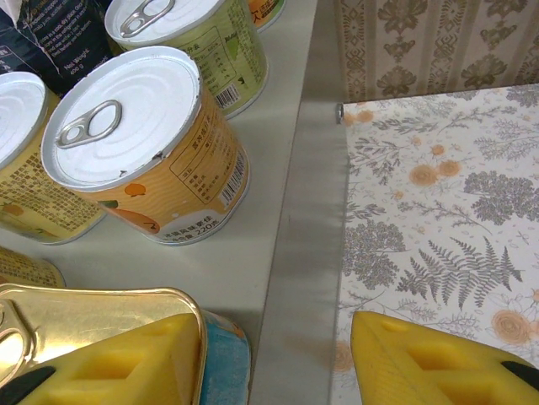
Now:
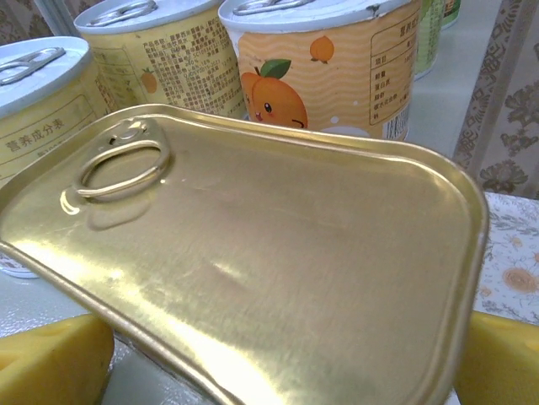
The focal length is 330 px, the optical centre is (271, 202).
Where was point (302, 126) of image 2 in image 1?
[154, 224]
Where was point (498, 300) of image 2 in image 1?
[409, 199]
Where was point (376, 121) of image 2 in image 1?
[210, 199]
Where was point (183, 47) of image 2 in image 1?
[27, 177]
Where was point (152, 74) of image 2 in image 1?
[11, 204]
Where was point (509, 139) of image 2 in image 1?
[392, 48]
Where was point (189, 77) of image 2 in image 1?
[47, 192]
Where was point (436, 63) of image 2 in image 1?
[270, 73]
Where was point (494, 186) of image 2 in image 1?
[392, 92]
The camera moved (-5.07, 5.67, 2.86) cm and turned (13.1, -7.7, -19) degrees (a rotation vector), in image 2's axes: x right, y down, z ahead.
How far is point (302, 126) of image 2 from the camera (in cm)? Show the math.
Match in image 1: (154, 224)
Lens distortion: small
Without the rotation = (154, 224) rotated by (-13.1, 7.7, 19) degrees = (186, 266)
Shift in y = 266 - 126 = 140 px
Pixels from centre = 266 - 202 = 64 px
Depth = (focal length * move down - pixels from centre * move ahead) / shift = (330 * 5.67 - 64 * 2.86) / 140 = (1871.1 - 183.04) / 140 = 1688.06 / 140 = 12.1 cm
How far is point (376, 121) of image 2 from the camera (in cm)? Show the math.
Match in image 1: (210, 199)
Lens distortion: small
Without the rotation = (210, 199) rotated by (-13.1, 7.7, 19) degrees = (246, 261)
Shift in y = 261 - 121 = 140 px
Pixels from centre = 261 - 202 = 59 px
Depth = (focal length * move down - pixels from centre * move ahead) / shift = (330 * 5.67 - 59 * 2.86) / 140 = (1871.1 - 168.74) / 140 = 1702.36 / 140 = 12.2 cm
